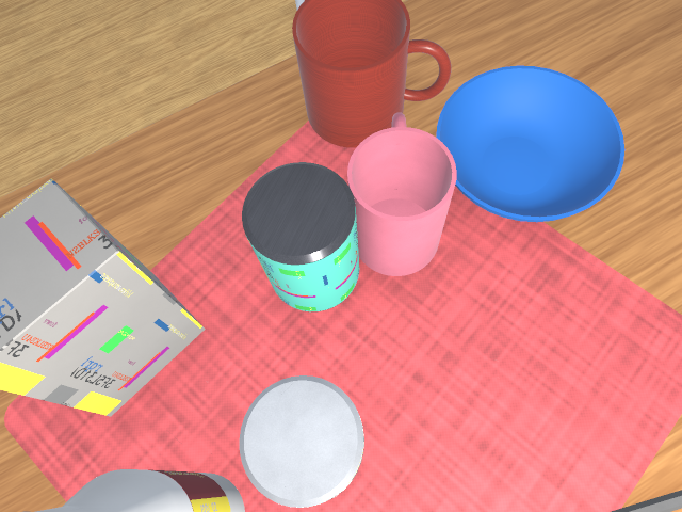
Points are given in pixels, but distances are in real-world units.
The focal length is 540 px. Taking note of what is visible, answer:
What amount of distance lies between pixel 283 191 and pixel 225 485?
0.658ft

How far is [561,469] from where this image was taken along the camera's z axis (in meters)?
0.377

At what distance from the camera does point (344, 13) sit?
0.457 meters

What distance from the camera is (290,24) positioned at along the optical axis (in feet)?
5.035

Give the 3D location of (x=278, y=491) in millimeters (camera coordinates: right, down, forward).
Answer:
(-41, 153, 349)

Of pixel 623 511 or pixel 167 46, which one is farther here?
pixel 167 46

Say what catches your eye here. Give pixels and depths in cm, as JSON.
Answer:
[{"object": "can", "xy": [304, 234], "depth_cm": 33.6}, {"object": "bowl", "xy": [531, 143], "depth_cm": 47.6}, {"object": "box", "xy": [80, 308], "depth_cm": 29.2}]

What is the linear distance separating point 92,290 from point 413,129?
8.98 inches

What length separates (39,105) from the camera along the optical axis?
1472 mm

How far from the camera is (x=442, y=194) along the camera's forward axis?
1.311 ft

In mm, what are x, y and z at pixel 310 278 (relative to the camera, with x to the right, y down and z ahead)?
(-20, 15, 358)

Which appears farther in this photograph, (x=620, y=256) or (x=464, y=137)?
(x=464, y=137)

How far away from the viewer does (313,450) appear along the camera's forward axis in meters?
0.358

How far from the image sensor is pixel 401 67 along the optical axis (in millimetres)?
424

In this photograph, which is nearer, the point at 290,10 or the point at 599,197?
the point at 599,197

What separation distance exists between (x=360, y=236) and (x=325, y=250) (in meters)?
0.073

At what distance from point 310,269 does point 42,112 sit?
4.683ft

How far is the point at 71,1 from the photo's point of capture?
5.307 feet
